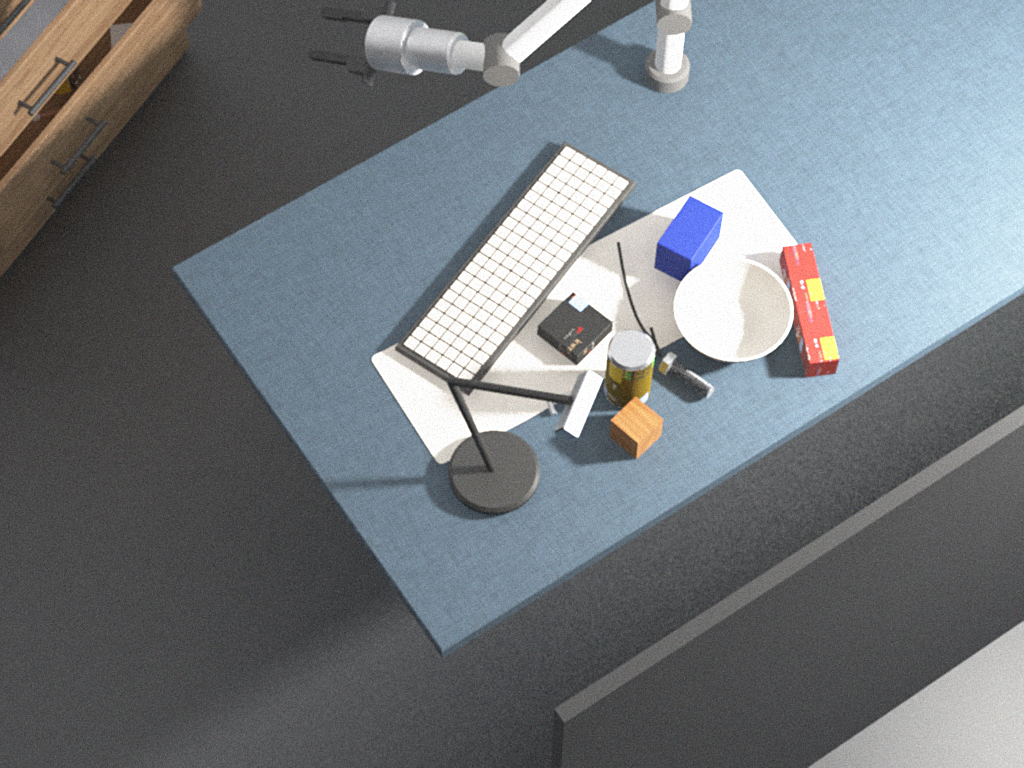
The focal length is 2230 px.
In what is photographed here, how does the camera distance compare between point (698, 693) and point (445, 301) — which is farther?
point (445, 301)

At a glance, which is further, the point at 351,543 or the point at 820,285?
the point at 351,543

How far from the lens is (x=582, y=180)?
3.340 metres

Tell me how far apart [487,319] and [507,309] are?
33 mm

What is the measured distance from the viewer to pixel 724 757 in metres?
3.147

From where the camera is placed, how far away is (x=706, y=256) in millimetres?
3287

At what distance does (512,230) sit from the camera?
3.299 metres

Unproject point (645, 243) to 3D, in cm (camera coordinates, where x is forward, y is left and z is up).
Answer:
(330.5, -19.8, 20.8)

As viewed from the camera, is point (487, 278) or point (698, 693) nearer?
point (698, 693)

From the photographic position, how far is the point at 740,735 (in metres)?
3.100

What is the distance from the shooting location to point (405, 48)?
3228 millimetres

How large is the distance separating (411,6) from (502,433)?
4.546ft

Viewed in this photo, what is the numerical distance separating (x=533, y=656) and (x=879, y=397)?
768 mm

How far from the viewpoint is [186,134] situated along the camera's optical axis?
412.2 cm

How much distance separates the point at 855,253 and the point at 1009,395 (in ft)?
2.314

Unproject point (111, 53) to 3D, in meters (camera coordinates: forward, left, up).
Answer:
(3.843, 0.690, 0.569)

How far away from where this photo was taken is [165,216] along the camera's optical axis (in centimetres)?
403.8

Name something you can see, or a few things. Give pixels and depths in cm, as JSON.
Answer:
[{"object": "block", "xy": [688, 238], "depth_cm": 322.5}, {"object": "box", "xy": [575, 328], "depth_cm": 320.5}]
